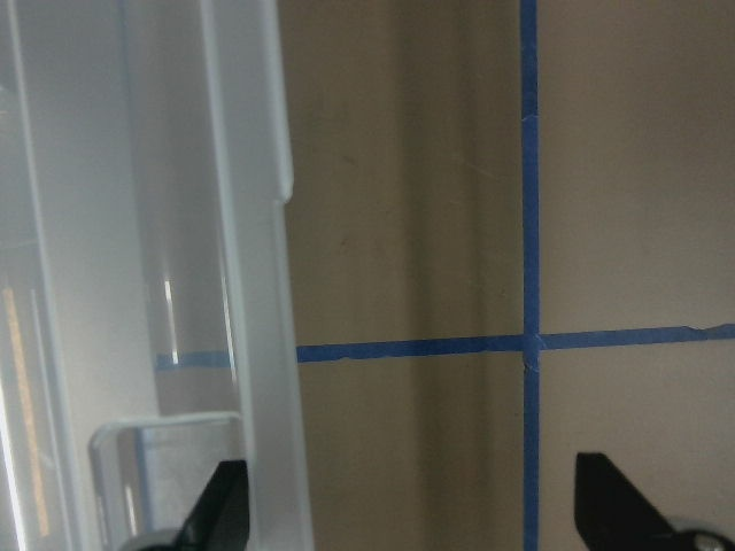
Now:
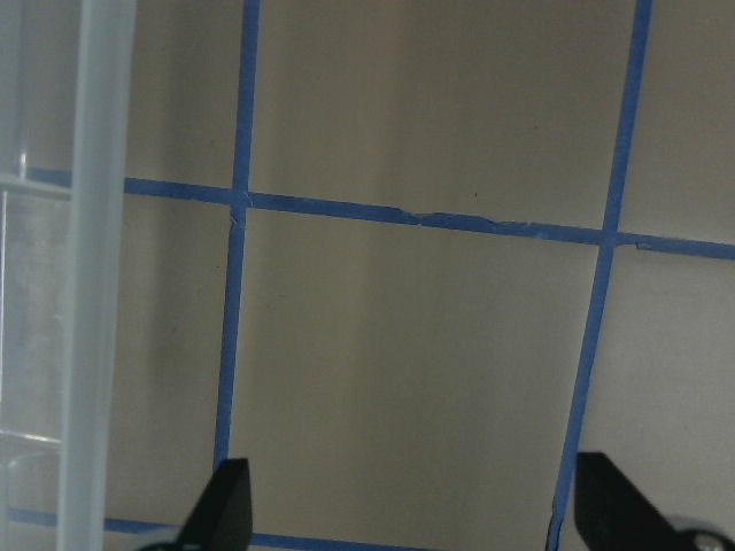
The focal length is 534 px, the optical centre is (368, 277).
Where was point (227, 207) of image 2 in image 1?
[520, 353]
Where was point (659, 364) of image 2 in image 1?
out of view
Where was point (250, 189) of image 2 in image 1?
[542, 332]
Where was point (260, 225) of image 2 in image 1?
[554, 367]
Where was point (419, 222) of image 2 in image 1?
[710, 336]
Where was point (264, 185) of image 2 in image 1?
[556, 325]
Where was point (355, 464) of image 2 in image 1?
out of view
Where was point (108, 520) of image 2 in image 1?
out of view
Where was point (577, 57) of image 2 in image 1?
out of view
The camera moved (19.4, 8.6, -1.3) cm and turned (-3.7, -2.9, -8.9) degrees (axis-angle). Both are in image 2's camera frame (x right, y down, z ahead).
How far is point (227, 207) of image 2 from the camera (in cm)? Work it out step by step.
Same point in image 1: (520, 353)
Lens distortion: small
Without the rotation = (520, 353) rotated by (3.7, 2.9, 8.9) degrees = (537, 344)
Disparity in x = 537 - 227 = 310 px
Pixels from centre = 537 - 368 = 169 px
Depth = (focal length * move right - pixels from centre * move ahead) / disparity = (534 * 19.4 - 169 * (-1.3)) / 310 = (10359.6 - (-219.7)) / 310 = 10579.3 / 310 = 34.1 cm
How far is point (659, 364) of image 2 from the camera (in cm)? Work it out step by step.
Same point in image 1: out of view, so can't triangulate
Estimated depth: about 35.9 cm
